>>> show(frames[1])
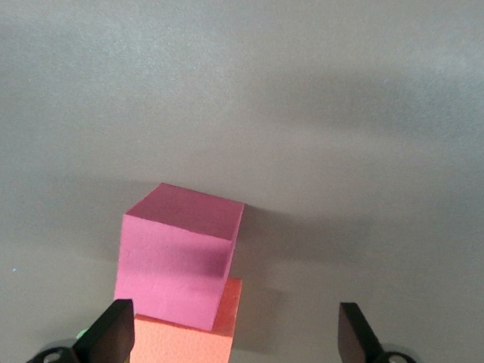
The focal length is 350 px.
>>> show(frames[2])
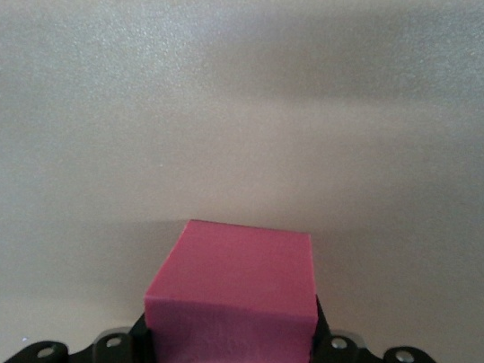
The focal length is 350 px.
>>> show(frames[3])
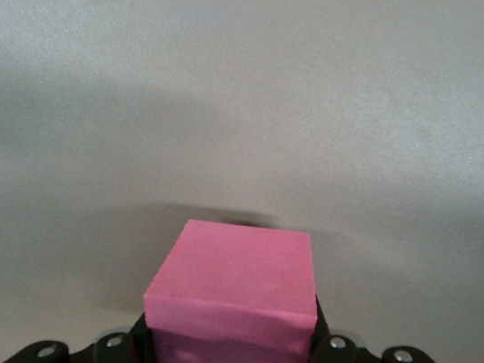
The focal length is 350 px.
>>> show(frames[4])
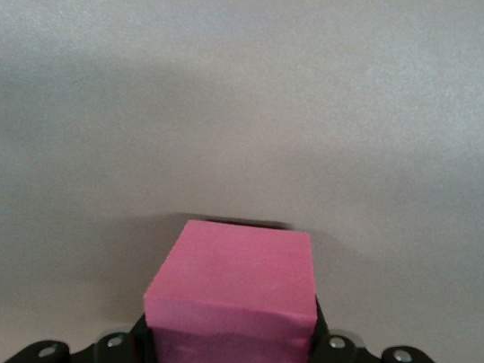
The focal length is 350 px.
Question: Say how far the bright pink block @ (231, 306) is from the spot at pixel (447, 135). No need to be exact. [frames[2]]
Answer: 114 mm.

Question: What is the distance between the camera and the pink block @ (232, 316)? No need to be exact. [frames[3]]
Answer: 118 mm.

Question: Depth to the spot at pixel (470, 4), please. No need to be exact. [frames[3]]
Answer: 177 mm.

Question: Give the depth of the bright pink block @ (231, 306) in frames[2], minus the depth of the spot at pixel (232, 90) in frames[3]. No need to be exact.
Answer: -73 mm.

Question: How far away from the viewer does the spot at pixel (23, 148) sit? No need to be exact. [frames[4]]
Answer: 174 mm.

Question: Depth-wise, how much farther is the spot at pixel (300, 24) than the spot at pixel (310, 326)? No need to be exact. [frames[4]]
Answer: 40 mm.

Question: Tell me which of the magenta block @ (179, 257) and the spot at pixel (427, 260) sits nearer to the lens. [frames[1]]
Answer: The magenta block @ (179, 257).

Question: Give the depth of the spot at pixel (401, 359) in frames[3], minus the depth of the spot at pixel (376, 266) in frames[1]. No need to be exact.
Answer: -145 mm.

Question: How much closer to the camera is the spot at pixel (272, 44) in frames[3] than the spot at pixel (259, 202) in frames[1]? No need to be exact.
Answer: 55 mm.

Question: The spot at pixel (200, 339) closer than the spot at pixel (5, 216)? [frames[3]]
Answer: Yes.

